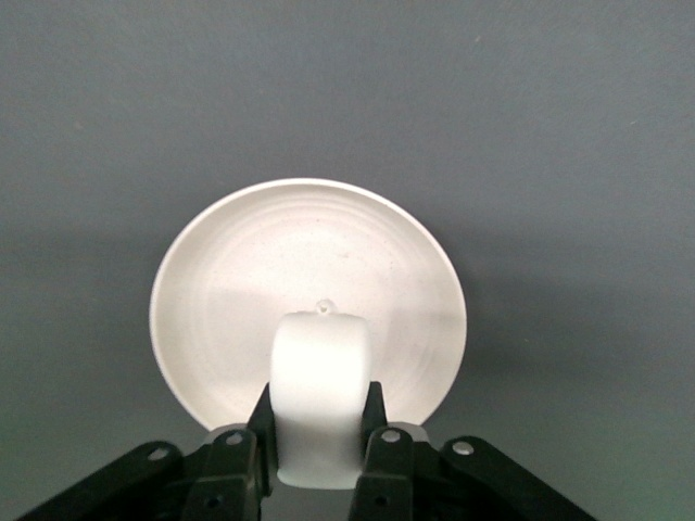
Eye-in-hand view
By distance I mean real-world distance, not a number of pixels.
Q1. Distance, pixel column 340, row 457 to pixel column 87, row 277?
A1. Close to 23.8 centimetres.

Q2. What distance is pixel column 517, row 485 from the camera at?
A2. Close to 9.6 centimetres.

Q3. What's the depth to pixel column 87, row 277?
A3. Roughly 28.6 centimetres from the viewpoint.

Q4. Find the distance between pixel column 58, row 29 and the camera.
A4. Around 24.1 centimetres.

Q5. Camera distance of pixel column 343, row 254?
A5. About 27.7 centimetres from the camera.

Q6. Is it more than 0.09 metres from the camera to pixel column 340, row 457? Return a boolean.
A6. True

